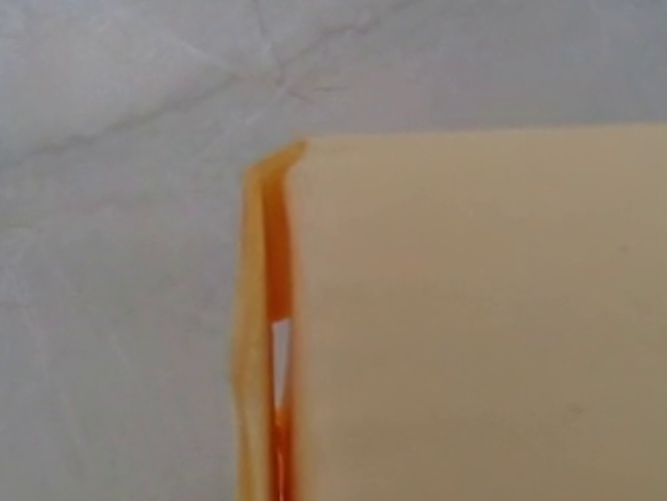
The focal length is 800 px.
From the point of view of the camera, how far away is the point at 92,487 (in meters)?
0.136

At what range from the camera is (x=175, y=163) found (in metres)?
0.161

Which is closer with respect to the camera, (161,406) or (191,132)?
(161,406)

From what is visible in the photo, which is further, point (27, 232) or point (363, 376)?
point (27, 232)

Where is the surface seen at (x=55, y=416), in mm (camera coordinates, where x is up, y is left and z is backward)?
(-30, 50, -140)

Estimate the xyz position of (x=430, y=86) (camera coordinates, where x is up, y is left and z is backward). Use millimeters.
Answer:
(35, -21, -175)

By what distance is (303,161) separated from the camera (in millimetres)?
159

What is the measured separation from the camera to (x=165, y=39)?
171mm

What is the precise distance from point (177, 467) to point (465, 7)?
0.386 ft

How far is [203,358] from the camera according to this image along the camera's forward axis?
0.147 metres

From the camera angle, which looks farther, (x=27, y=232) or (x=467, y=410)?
(x=27, y=232)

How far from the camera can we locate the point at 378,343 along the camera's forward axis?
11.6cm

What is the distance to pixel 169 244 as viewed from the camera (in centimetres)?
15.4

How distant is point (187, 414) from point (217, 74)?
0.072 meters

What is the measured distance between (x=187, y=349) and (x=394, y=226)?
0.150 feet

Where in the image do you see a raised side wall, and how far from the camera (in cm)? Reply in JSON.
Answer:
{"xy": [603, 459], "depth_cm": 10.6}

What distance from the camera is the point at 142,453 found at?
13.9 cm

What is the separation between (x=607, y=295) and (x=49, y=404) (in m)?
0.097
